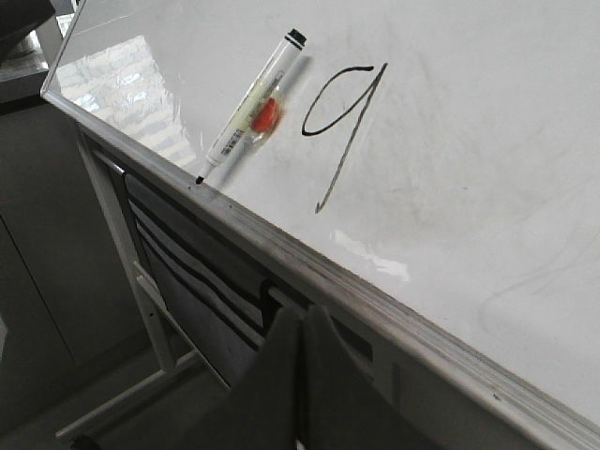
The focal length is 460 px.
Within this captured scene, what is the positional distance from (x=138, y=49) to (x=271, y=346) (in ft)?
1.86

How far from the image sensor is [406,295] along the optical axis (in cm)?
24.5

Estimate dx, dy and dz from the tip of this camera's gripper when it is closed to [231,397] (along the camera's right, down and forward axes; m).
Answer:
(-0.012, -0.002, -0.043)

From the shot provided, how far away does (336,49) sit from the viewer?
1.086ft

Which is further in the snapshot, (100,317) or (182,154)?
(100,317)

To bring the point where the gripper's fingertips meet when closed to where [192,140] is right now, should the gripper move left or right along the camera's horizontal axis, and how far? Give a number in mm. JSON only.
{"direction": "left", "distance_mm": 105}

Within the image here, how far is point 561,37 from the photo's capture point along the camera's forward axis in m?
0.23

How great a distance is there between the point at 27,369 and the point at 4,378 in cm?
5.3

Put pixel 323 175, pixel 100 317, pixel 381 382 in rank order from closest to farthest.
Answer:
1. pixel 381 382
2. pixel 323 175
3. pixel 100 317

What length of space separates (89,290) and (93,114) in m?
0.71

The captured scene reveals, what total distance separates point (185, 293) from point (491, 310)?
49.3 centimetres

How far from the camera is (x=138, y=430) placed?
47.60 inches

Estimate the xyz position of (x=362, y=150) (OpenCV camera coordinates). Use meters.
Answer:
(0.037, -0.041, 0.291)

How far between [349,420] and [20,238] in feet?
3.87

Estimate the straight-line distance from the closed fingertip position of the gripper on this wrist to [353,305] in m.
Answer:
0.14

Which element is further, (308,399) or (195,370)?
(195,370)

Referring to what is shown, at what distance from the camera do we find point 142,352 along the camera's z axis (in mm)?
1380

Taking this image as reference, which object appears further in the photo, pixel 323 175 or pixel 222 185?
pixel 222 185

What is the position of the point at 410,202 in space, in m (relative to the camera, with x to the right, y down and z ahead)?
(0.060, -0.007, 0.258)

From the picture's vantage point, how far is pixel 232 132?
13.68 inches

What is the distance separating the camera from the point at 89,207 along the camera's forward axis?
1.11m

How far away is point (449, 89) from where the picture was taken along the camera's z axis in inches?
10.27

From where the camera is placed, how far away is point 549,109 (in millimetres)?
222

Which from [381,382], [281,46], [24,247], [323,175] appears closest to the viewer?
[381,382]

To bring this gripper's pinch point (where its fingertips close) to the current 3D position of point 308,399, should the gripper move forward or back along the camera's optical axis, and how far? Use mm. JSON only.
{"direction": "back", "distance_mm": 38}

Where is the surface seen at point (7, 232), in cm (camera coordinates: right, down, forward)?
(-65.9, 4.0, 102.8)

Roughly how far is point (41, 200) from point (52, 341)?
1.297 ft
